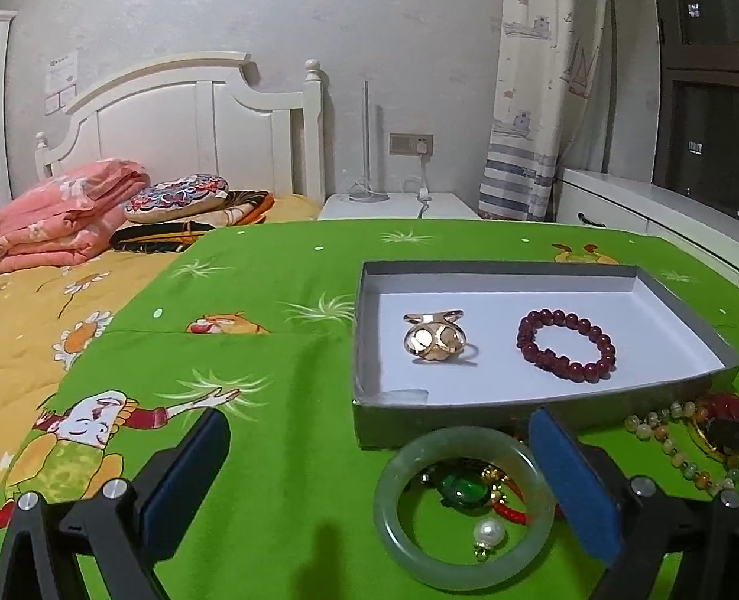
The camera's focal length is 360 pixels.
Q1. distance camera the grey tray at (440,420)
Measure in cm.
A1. 16.7 cm

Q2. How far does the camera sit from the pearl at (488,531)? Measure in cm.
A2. 12.3 cm

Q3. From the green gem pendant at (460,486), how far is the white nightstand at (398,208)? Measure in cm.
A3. 113.6 cm

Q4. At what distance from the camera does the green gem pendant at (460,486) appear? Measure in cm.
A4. 14.8 cm

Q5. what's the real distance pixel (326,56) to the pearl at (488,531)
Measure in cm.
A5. 150.4 cm

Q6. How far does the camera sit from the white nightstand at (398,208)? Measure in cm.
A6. 121.1 cm

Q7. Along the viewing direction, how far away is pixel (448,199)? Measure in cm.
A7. 132.4 cm

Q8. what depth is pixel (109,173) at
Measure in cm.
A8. 109.4 cm

